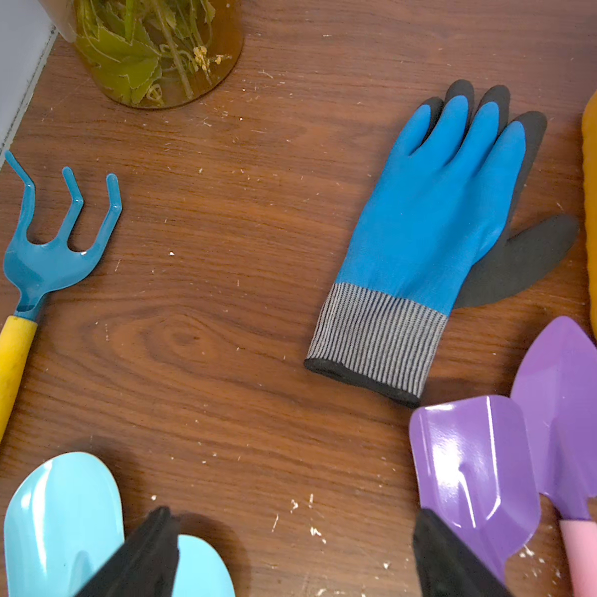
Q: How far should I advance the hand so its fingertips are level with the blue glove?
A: Approx. 17.8 centimeters
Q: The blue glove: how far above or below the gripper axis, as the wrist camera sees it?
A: 3.9 centimeters up
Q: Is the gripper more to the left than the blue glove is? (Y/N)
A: Y
